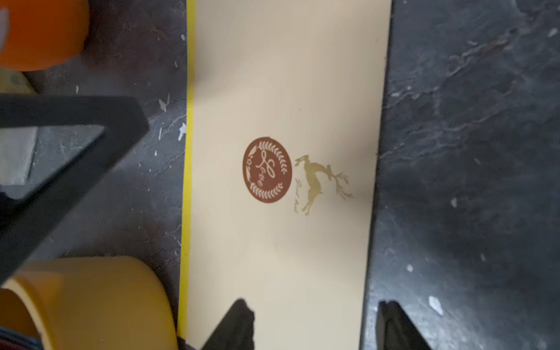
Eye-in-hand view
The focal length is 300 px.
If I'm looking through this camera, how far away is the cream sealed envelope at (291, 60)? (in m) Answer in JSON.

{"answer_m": 0.135}

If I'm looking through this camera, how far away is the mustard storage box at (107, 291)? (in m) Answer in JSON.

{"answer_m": 0.190}

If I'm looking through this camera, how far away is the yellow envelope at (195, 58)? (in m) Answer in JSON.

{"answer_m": 0.174}

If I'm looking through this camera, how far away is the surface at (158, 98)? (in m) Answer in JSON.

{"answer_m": 0.199}

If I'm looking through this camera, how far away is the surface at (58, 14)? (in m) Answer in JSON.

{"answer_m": 0.201}

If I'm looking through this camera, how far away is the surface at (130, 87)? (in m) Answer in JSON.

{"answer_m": 0.216}

